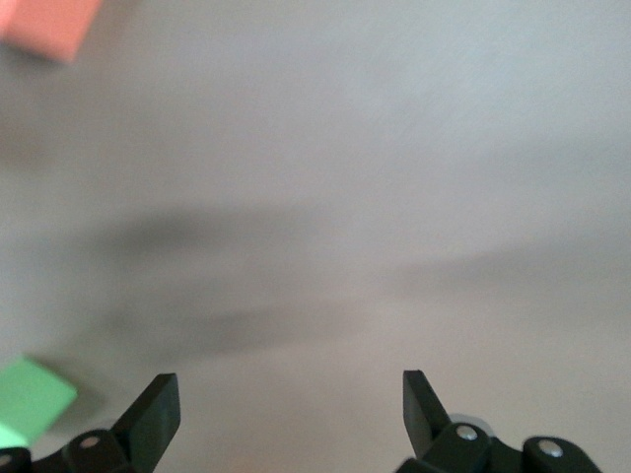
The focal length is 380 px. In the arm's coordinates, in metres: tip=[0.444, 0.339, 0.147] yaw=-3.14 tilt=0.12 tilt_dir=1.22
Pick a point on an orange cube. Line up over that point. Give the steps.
Orange cube: pixel (49, 29)
Where the gripper would land: (310, 270)
Error right in the image ≈ -0.168 m
Error up in the image ≈ 0.175 m
Image right, in the arm's axes = (cos(yaw), sin(yaw)) = (cos(-3.14), sin(-3.14)) = (-1.000, -0.002)
Image up, in the arm's axes = (-sin(yaw), cos(yaw)) = (0.002, -1.000)
Move = error right × image right + error up × image up = -0.168 × (-1.000, -0.002) + 0.175 × (0.002, -1.000) = (0.168, -0.175) m
Goal = tip + move = (0.444, 0.339) + (0.168, -0.175) = (0.612, 0.164) m
Distance to move = √(0.168² + (-0.175)²) = 0.243 m
Lined up already (within 0.02 m)? 0.243 ≥ 0.02, so no
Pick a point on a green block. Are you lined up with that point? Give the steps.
Green block: pixel (35, 396)
Where the gripper would land: (310, 270)
Error right in the image ≈ -0.229 m
Error up in the image ≈ -0.102 m
Image right, in the arm's axes = (cos(yaw), sin(yaw)) = (cos(-3.14), sin(-3.14)) = (-1.000, -0.002)
Image up, in the arm's axes = (-sin(yaw), cos(yaw)) = (0.002, -1.000)
Move = error right × image right + error up × image up = -0.229 × (-1.000, -0.002) + (-0.102) × (0.002, -1.000) = (0.229, 0.102) m
Goal = tip + move = (0.444, 0.339) + (0.229, 0.102) = (0.673, 0.441) m
Distance to move = √(0.229² + 0.102²) = 0.251 m
Lined up (within 0.02 m)? 0.251 ≥ 0.02, so no
